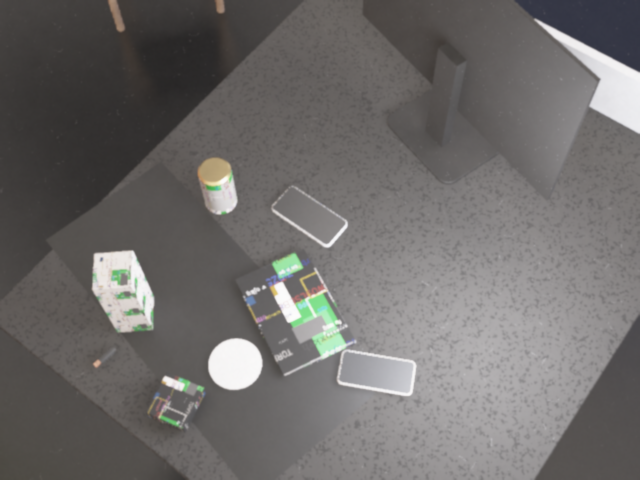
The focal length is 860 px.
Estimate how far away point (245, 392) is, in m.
1.61
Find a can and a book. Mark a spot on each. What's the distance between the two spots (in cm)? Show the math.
Can: at (217, 185), depth ~ 169.3 cm
Book: at (294, 312), depth ~ 167.2 cm
Offset in the image plane ~ 29.1 cm
Depth offset = 169.3 - 167.2 = 2.1 cm
Total distance = sqrt(offset in the image plane**2 + depth offset**2) = sqrt(29.1**2 + 2.1**2) = 29.2 cm
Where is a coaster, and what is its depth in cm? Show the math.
Location: (235, 364)
Opposite edges: (212, 375), (258, 352)
Size in the image = sqrt((258 - 212)**2 + (375 - 352)**2) = 51 px
Actual size ~ 9.6 cm
Distance from the camera = focal length * actual size / size in the image = 860 * 9.6 / 51 = 161.9 cm
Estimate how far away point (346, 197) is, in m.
1.81
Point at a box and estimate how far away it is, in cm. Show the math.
Location: (176, 402)
Opposite edges: (165, 423), (186, 380)
Size in the image = sqrt((186 - 165)**2 + (423 - 380)**2) = 48 px
Actual size ~ 8.6 cm
Distance from the camera = focal length * actual size / size in the image = 860 * 8.6 / 48 = 154.1 cm
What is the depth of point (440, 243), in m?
1.76
